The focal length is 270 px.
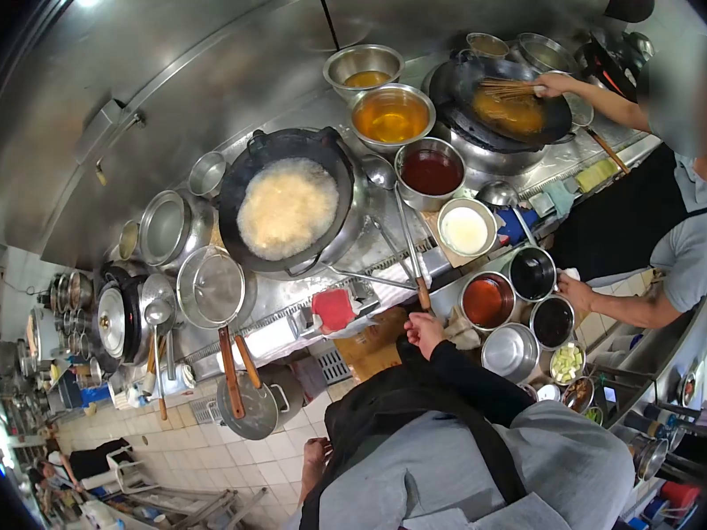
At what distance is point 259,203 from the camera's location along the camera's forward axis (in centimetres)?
82.6

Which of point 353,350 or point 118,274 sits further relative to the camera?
point 353,350

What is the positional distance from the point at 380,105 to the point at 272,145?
38.3 centimetres

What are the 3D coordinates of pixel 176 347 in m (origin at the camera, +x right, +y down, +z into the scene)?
(-0.747, 0.345, 0.928)

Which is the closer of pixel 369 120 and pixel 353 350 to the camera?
pixel 369 120

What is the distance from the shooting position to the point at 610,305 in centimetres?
50.5

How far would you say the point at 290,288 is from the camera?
0.88 meters

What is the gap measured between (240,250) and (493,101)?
1.01m

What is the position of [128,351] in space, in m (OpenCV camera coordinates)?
(-1.016, 0.385, 0.858)

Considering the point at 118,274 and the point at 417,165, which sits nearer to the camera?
the point at 417,165

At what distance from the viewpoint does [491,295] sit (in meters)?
0.69

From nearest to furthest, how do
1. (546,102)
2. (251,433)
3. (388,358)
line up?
(546,102)
(251,433)
(388,358)

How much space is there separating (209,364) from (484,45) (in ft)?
5.75

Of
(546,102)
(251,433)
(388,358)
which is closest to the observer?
(546,102)

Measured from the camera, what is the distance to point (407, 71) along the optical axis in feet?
3.26

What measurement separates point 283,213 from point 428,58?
1084mm

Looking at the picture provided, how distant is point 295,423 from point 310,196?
1.39m

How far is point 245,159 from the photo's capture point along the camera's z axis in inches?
32.76

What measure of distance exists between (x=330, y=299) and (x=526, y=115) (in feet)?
3.00

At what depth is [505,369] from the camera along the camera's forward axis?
2.133 ft

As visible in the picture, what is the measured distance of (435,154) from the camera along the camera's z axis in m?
0.70

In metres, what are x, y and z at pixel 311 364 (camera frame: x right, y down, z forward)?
(-0.247, 0.572, 1.488)

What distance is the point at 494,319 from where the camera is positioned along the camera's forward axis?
766 millimetres
